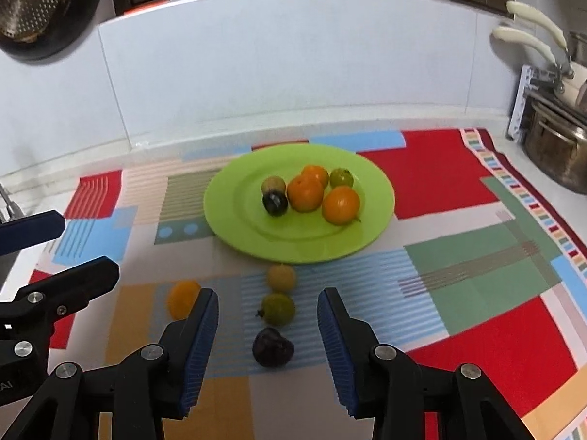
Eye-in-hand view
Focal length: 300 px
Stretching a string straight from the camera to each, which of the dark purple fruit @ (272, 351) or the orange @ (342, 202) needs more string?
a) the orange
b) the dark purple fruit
a
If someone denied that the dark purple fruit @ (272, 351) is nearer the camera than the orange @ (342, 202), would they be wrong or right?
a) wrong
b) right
a
